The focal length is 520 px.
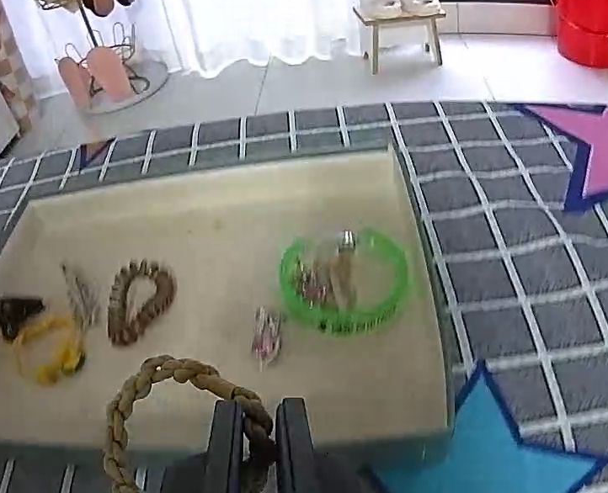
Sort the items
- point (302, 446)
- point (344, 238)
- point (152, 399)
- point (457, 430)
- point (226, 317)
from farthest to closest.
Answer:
1. point (344, 238)
2. point (226, 317)
3. point (152, 399)
4. point (457, 430)
5. point (302, 446)

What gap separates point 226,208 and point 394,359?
0.559ft

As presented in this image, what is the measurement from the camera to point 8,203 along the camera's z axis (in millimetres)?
436

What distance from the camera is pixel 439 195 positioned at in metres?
0.356

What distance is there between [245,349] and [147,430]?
0.229ft

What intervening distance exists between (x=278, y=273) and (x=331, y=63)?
162.7cm

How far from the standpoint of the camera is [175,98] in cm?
175.6

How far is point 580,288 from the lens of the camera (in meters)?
0.281

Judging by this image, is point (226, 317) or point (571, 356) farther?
point (226, 317)

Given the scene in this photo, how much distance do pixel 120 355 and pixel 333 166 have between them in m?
0.188

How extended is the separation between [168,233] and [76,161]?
0.176m

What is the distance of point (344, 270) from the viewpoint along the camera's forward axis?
315mm

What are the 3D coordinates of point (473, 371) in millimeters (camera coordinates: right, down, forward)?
(90, 64, 256)

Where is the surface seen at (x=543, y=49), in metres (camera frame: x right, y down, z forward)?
(0.917, -0.756, 1.719)

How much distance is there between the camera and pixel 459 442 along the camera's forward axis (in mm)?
229

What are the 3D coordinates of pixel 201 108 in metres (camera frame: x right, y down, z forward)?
(-0.336, -0.469, 1.676)

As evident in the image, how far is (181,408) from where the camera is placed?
259mm

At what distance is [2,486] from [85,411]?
0.227 ft

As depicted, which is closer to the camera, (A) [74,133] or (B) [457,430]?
(B) [457,430]

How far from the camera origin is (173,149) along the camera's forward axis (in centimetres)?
44.4

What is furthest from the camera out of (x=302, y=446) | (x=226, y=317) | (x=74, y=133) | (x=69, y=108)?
(x=69, y=108)

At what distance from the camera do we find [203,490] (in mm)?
84

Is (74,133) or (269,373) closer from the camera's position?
(269,373)
